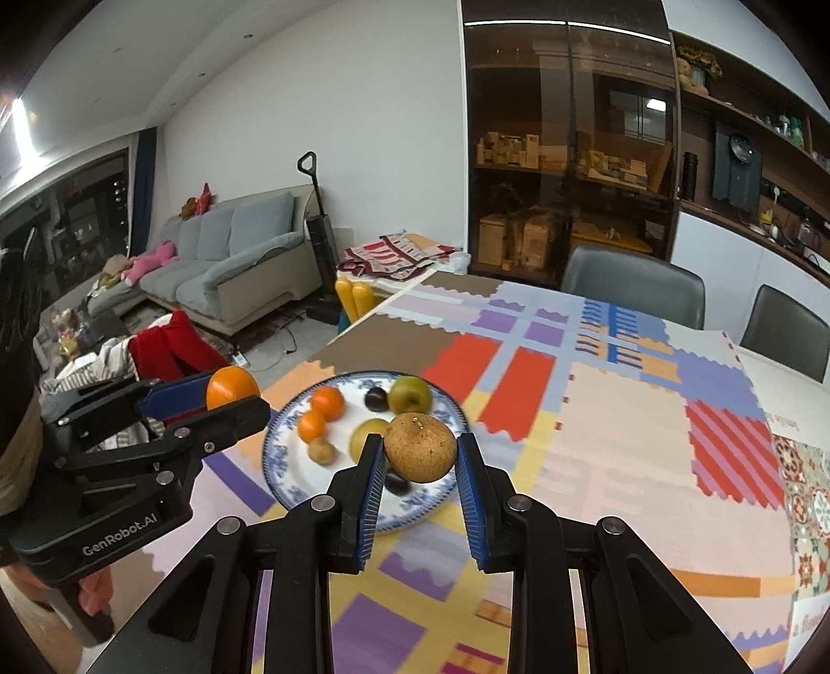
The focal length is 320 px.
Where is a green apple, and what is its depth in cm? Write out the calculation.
Location: (410, 394)
Endpoints: (387, 395), (432, 395)
Span in the image = 432 - 387 = 45 px
Physical span ~ 4.8 cm
Distance from the camera = focal length * physical span / span in the image = 320 * 4.8 / 45 = 34.1 cm
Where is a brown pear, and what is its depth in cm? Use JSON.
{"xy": [420, 446], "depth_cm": 10.4}
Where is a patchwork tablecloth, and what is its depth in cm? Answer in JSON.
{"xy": [623, 441], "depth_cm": 30.3}
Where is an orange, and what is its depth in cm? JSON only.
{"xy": [231, 387], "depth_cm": 14.1}
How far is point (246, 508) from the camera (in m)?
0.255
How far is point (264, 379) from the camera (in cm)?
158.8
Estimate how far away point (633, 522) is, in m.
0.222
